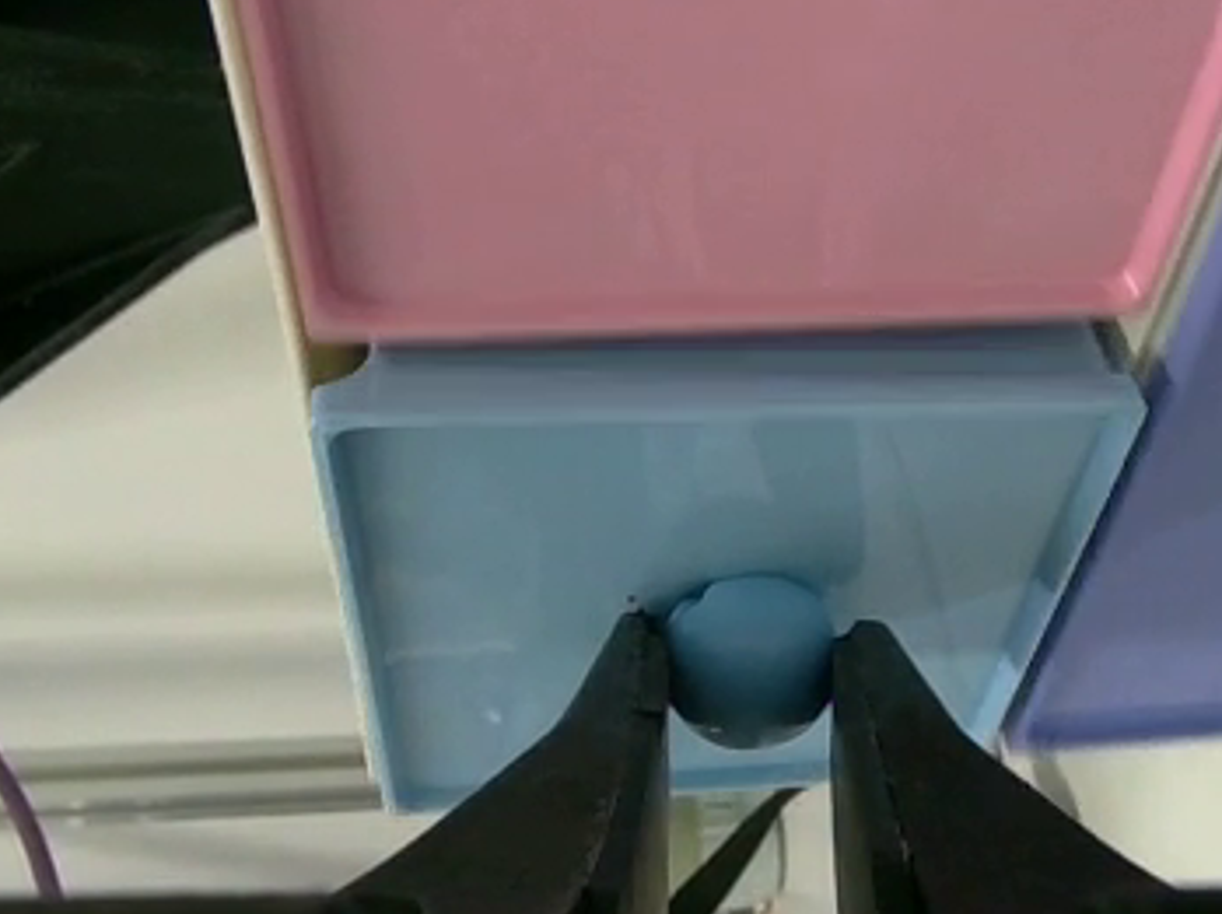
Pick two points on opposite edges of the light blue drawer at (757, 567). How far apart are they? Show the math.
True size ≈ 7.5 cm
Opposite edges: (342, 583), (1081, 555)
Apparent size = √((1081 - 342)² + (583 - 555)²) = 740 px
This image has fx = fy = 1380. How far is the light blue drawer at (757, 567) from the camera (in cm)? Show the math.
Distance = focal length · true size / apparent size = 1380 · 7.5 / 740 = 14.0 cm
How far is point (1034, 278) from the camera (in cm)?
12.2
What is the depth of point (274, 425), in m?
0.667
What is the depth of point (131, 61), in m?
0.158
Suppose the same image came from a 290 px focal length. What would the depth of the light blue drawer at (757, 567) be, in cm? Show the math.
Distance = focal length · true size / apparent size = 290 · 7.5 / 740 = 2.9 cm
